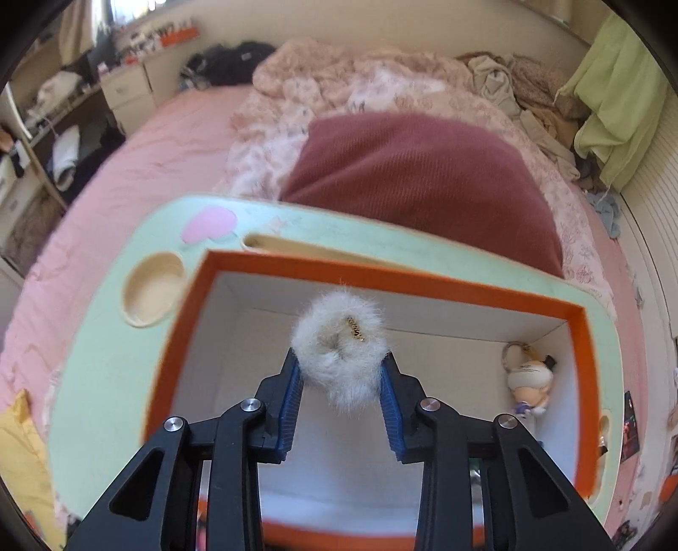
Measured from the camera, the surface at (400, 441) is 6.8cm away.
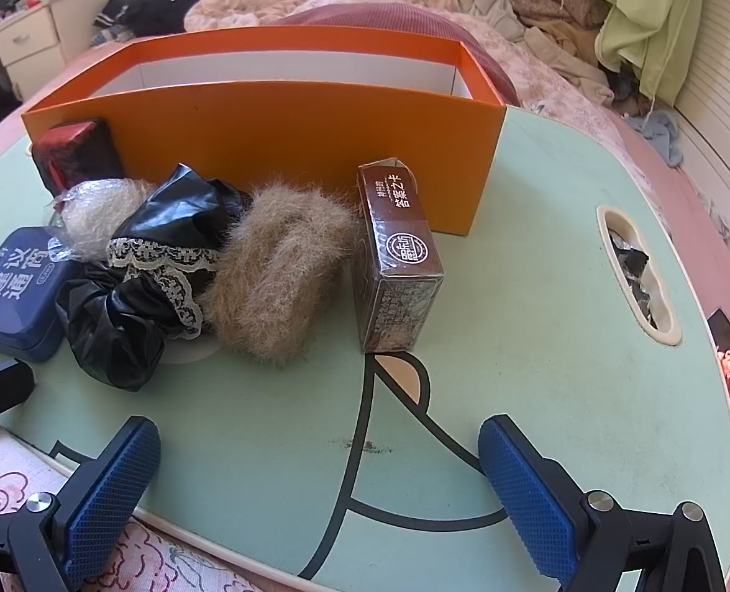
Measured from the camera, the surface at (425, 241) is 11.5cm away.
